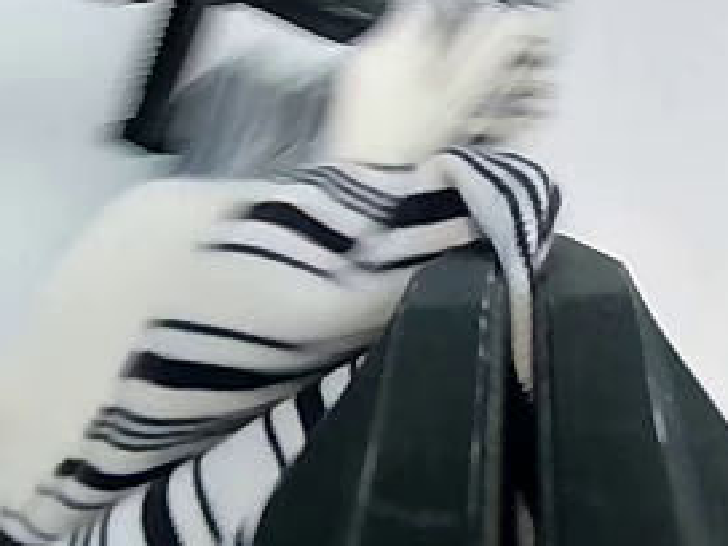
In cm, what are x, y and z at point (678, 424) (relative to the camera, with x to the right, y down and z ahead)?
(2.5, 1.2, 6.2)

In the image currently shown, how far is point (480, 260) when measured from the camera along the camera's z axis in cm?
8.2

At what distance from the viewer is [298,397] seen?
110 mm

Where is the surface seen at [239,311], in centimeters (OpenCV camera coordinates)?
(-1.6, 0.5, 10.8)

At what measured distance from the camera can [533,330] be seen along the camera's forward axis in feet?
0.235

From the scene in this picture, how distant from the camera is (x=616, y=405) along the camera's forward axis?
0.063 metres

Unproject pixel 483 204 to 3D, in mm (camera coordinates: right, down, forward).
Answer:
(13, -8, 89)

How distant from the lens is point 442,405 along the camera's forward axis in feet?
0.213

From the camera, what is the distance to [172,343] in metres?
0.115

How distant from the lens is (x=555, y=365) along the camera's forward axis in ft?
0.217

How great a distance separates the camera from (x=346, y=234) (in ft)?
0.339

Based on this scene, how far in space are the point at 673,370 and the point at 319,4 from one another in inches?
7.50

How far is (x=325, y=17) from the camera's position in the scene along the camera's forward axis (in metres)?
0.233
